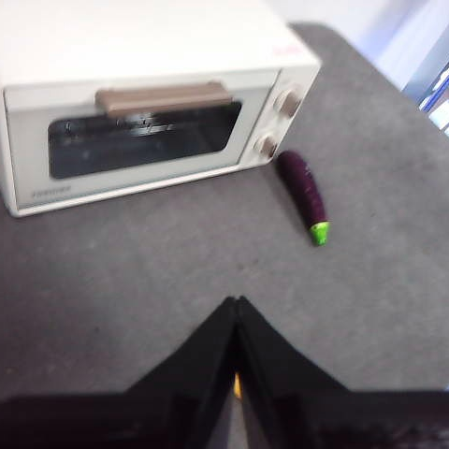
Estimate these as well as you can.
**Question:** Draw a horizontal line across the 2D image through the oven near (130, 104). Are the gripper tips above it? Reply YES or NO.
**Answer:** NO

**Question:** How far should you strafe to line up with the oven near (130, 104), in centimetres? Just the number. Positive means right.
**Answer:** -9.4

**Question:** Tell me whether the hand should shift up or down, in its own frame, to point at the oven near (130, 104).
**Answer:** up

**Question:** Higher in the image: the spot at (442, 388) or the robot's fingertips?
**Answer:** the robot's fingertips

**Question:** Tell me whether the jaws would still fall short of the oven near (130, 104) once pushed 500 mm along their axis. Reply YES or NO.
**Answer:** NO

